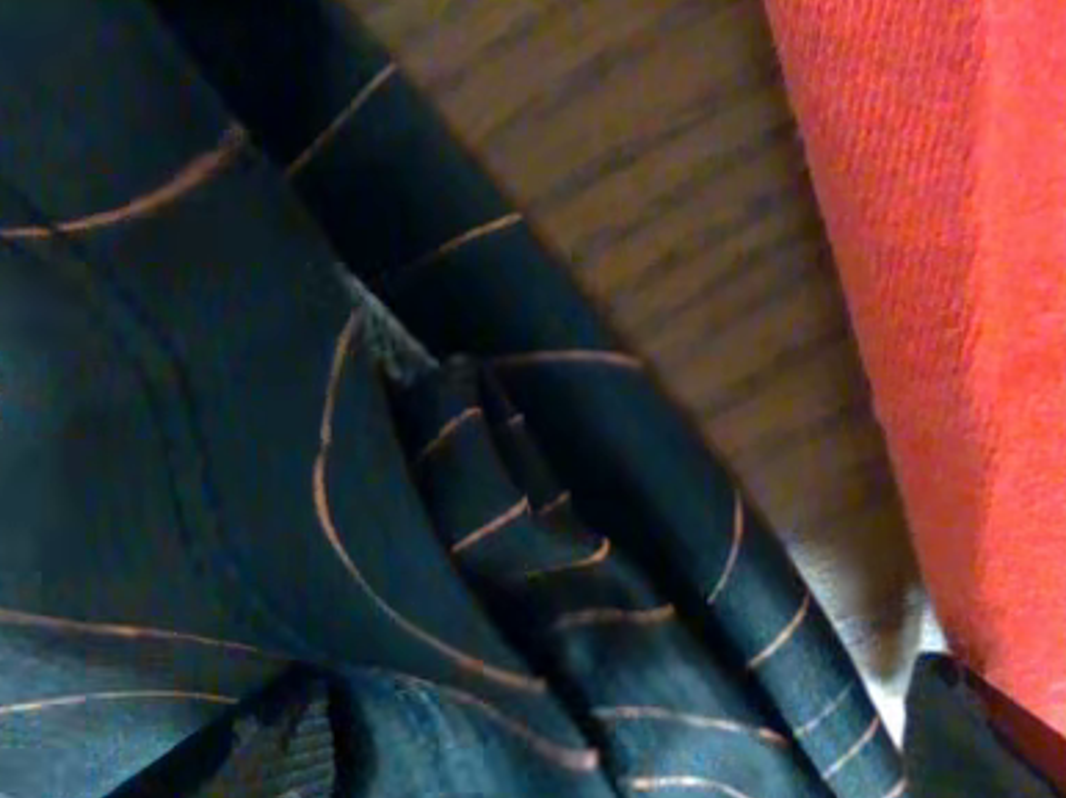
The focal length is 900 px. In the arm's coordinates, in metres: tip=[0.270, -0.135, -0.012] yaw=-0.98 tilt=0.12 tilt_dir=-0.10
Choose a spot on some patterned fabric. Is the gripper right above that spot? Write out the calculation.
Patterned fabric: at (128, 484)
Spot straight below the gripper: (605, 730)
Error right in the image ≈ -0.043 m
Error up in the image ≈ 0.031 m
Image right, in the arm's axes = (cos(yaw), sin(yaw)) = (cos(-0.98), sin(-0.98)) = (0.557, -0.830)
Image up, in the arm's axes = (-sin(yaw), cos(yaw)) = (0.830, 0.557)
Move = error right · image right + error up · image up = -0.043 · (0.557, -0.830) + 0.031 · (0.830, 0.557) = (0.002, 0.053) m
Goal = tip + move = (0.270, -0.135) + (0.002, 0.053) = (0.272, -0.082) m
Length of the move = √(0.002² + 0.053²) = 0.053 m
Lined up (within 0.02 m)? 0.053 ≥ 0.02, so no
